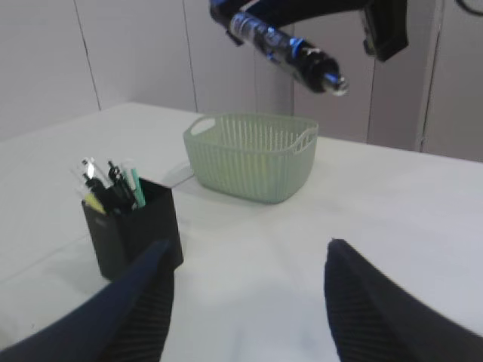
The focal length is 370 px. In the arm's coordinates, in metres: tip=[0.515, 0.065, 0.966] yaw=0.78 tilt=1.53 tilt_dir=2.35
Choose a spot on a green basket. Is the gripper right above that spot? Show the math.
Green basket: at (252, 154)
Where the gripper would land: below the image
Offset right in the image ~ 0.005 m
Offset up in the image ~ 0.400 m
Image right, in the arm's axes = (cos(yaw), sin(yaw)) = (cos(0.78), sin(0.78)) = (0.711, 0.703)
Image up, in the arm's axes = (-sin(yaw), cos(yaw)) = (-0.703, 0.711)
Move = offset right * image right + offset up * image up = 0.005 * (0.711, 0.703) + 0.400 * (-0.703, 0.711) = (-0.278, 0.288) m
Goal = tip + move = (0.515, 0.065) + (-0.278, 0.288) = (0.237, 0.353) m
Length of the move = sqrt((-0.278)**2 + 0.288**2) = 0.400 m
Lined up (within 0.02 m)? 0.400 >= 0.02, so no
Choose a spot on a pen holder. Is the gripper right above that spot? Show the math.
Pen holder: at (133, 225)
Where the gripper would land: below the image
Offset right in the image ~ -0.123 m
Offset up in the image ~ 0.236 m
Image right, in the arm's axes = (cos(yaw), sin(yaw)) = (cos(0.78), sin(0.78)) = (0.711, 0.703)
Image up, in the arm's axes = (-sin(yaw), cos(yaw)) = (-0.703, 0.711)
Move = offset right * image right + offset up * image up = -0.123 * (0.711, 0.703) + 0.236 * (-0.703, 0.711) = (-0.253, 0.081) m
Goal = tip + move = (0.515, 0.065) + (-0.253, 0.081) = (0.262, 0.146) m
Length of the move = sqrt((-0.253)**2 + 0.081**2) = 0.266 m
Lined up (within 0.02 m)? 0.266 >= 0.02, so no
